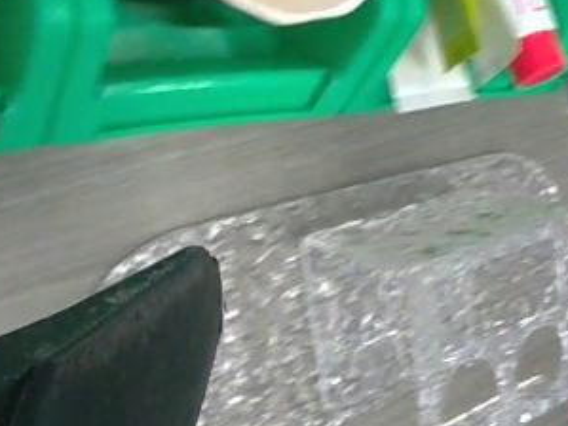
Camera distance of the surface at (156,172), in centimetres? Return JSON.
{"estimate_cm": 35.9}
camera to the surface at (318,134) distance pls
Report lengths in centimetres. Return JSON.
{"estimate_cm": 39.6}
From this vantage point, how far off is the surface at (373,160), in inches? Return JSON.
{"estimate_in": 16.3}
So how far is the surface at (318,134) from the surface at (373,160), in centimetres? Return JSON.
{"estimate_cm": 3.5}
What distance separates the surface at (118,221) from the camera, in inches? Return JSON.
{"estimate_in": 14.0}
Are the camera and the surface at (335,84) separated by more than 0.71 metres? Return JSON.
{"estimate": false}
